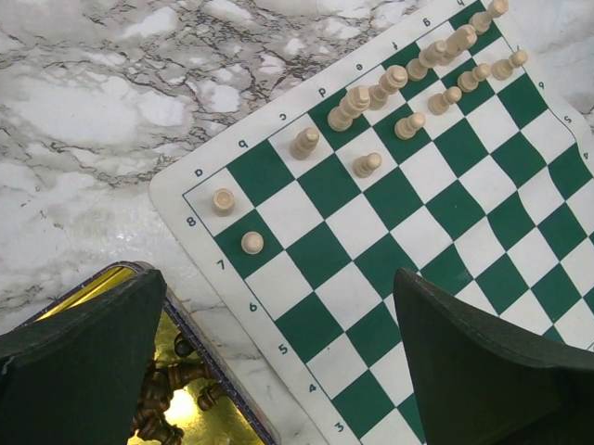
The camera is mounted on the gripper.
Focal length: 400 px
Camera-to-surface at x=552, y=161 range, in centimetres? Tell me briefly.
34.1 cm or so.
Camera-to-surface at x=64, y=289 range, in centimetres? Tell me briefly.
26.5 cm or so.
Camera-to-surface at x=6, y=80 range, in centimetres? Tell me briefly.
26.8 cm or so.
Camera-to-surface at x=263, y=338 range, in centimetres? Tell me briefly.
28.5 cm or so.
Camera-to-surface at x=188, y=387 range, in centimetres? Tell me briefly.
27.0 cm or so.
